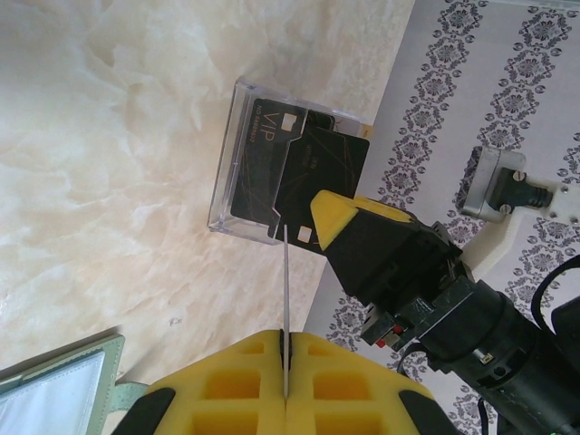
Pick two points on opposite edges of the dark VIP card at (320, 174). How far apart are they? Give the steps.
Actual size ~ 8.1 cm
Edges: (300, 246), (333, 132)
Apparent size = sqrt((333 - 300)**2 + (246 - 132)**2) = 119 px
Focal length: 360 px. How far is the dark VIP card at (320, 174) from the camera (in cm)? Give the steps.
Depth = focal length * actual size / apparent size = 360 * 8.1 / 119 = 24.5 cm
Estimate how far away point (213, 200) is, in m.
0.253
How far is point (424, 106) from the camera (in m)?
0.654
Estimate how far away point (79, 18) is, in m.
0.130
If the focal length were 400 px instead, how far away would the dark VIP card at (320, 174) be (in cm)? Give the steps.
Depth = focal length * actual size / apparent size = 400 * 8.1 / 119 = 27.2 cm
